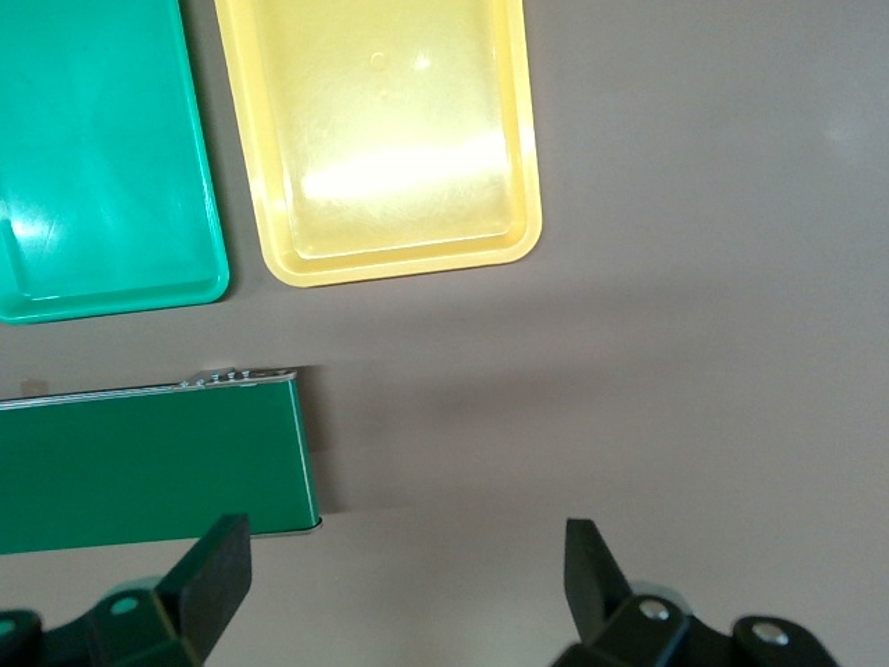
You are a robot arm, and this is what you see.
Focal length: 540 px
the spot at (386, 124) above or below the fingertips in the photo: above
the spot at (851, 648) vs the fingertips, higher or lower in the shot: lower
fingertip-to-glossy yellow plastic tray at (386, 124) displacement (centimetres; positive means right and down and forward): (-4.4, -21.9, 37.2)
